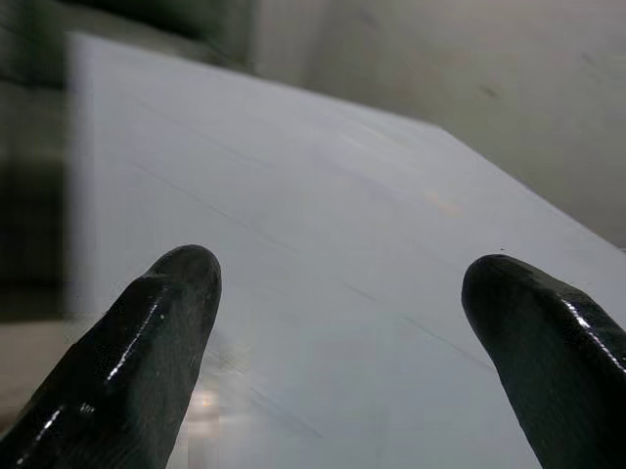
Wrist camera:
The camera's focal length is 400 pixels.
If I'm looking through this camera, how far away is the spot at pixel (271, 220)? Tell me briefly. 12.4 inches, roughly.
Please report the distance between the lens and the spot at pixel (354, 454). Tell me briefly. Roughly 6.8 inches from the viewpoint.
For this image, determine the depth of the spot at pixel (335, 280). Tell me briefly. Depth: 11.0 inches.
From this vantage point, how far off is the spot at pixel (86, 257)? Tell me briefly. Roughly 8.6 inches.
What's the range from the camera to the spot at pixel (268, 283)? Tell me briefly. Maybe 9.8 inches.
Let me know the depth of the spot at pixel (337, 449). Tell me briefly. That's 6.7 inches.
